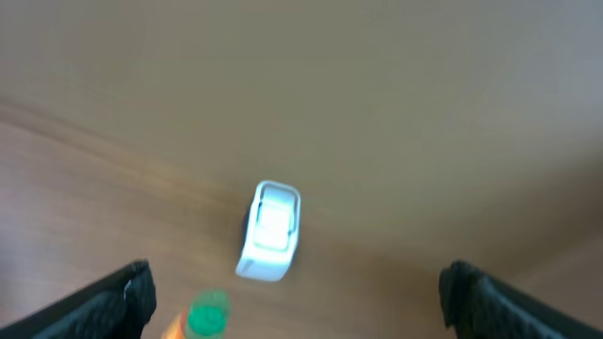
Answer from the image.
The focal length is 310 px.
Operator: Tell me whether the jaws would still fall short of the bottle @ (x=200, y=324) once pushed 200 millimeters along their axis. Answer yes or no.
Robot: no
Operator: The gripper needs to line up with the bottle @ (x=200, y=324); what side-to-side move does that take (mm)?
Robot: Best guess: 96 millimeters to the left.
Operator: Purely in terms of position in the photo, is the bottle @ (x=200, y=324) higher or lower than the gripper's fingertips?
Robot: The bottle @ (x=200, y=324) is lower in the photo.
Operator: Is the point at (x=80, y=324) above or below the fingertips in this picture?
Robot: In the picture, the point at (x=80, y=324) is below the fingertips.
